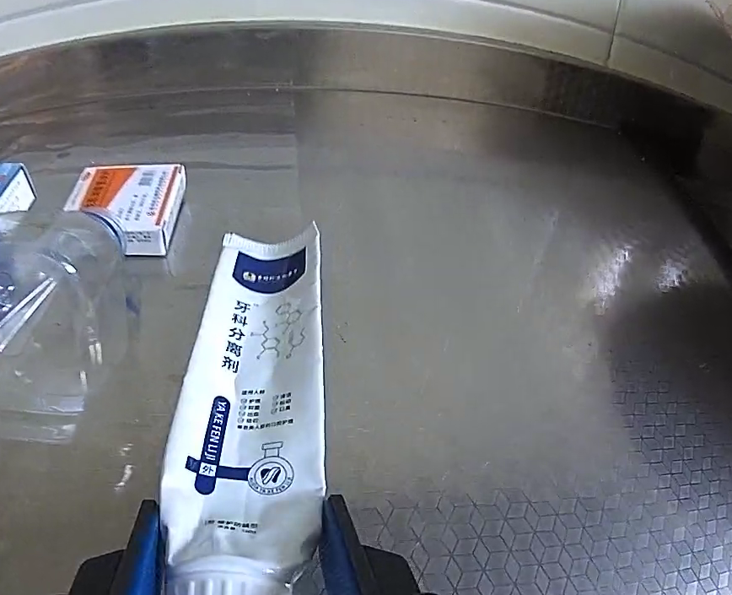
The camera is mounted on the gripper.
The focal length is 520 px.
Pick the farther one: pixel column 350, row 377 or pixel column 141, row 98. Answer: Pixel column 141, row 98
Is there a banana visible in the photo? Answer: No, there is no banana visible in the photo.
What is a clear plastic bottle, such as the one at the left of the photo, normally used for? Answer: It is normally used for holding liquids.
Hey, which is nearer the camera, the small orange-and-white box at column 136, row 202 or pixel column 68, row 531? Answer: Pixel column 68, row 531
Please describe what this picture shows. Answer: The picture shows a gripper at a white tube with dark blue markings and Chinese text on a metallic surface, with a clear plastic bottle and small boxes to the left and a pale tiled wall behind.
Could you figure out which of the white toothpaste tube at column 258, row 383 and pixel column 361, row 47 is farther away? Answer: Pixel column 361, row 47
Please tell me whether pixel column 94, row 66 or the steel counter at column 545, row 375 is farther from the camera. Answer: Pixel column 94, row 66
